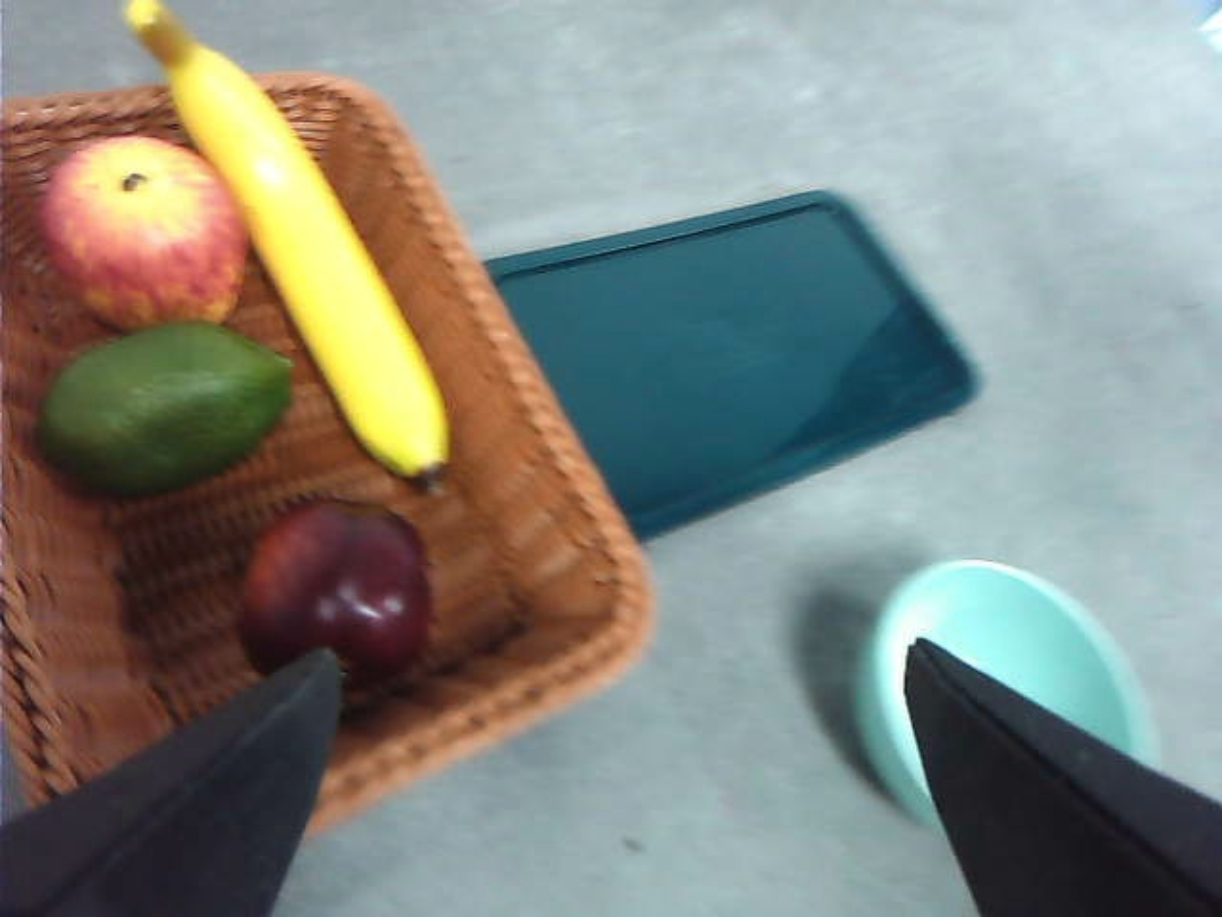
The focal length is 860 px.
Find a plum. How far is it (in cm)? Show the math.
Position in the image: (338, 585)
Endpoints: (245, 580), (432, 604)
Apparent span = √((432 − 245)² + (604 − 580)²) = 189 px
True span ≈ 6.1 cm
Depth = focal length × true span ÷ apparent span = 860 × 6.1 ÷ 189 = 27.8 cm
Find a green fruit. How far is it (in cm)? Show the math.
Position in the image: (163, 404)
Endpoints: (142, 332), (192, 482)
Apparent span = √((192 − 142)² + (482 − 332)²) = 158 px
True span ≈ 5.6 cm
Depth = focal length × true span ÷ apparent span = 860 × 5.6 ÷ 158 = 30.5 cm
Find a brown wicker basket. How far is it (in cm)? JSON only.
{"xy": [552, 516], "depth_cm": 33.5}
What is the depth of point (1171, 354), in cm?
58.2
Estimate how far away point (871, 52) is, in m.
0.654
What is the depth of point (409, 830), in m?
0.313
